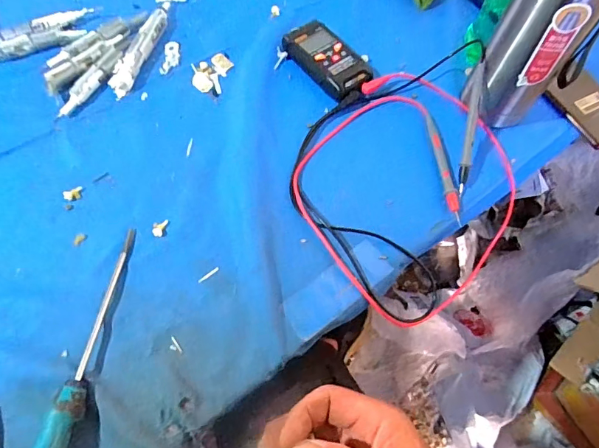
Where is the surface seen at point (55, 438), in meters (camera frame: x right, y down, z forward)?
(-0.186, 0.164, 0.333)

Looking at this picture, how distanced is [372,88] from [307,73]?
8.2 cm

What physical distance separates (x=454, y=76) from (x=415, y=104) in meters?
0.071

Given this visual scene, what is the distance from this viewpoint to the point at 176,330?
39.7cm

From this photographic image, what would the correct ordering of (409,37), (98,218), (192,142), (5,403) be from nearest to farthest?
(5,403) < (98,218) < (192,142) < (409,37)

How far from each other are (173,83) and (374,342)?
2.225ft

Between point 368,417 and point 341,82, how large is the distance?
0.364m

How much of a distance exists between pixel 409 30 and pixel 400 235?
300 mm

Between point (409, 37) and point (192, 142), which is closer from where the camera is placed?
point (192, 142)

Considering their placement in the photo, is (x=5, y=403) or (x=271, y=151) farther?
(x=271, y=151)

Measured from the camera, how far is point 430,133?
0.499 metres

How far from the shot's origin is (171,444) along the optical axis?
1.162ft

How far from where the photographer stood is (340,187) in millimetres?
474

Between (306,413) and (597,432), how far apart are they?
790mm

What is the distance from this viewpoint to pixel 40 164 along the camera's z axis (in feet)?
1.525

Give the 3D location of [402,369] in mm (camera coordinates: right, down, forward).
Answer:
(218, 309, 923)

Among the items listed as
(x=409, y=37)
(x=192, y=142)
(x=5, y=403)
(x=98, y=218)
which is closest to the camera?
(x=5, y=403)

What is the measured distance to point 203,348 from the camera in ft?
1.287

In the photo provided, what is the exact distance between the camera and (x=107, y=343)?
15.10 inches

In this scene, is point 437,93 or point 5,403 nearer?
point 5,403

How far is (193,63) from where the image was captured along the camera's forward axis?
531 mm

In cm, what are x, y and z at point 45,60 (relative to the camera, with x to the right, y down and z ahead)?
(-30.1, -19.3, 51.5)

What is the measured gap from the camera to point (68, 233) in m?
0.432
